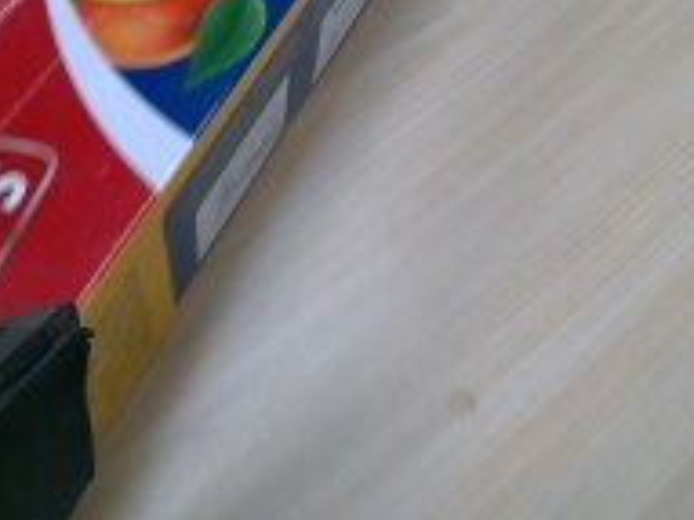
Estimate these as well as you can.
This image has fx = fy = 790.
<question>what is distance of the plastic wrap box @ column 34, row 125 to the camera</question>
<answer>0.133 meters from the camera.</answer>
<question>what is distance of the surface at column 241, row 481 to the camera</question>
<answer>0.160 meters from the camera.</answer>
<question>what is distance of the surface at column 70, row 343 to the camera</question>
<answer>0.087 meters from the camera.</answer>
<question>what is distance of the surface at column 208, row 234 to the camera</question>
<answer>0.169 meters from the camera.</answer>
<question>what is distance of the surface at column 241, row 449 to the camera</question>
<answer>0.163 meters from the camera.</answer>
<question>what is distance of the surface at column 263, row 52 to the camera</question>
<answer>0.146 meters from the camera.</answer>
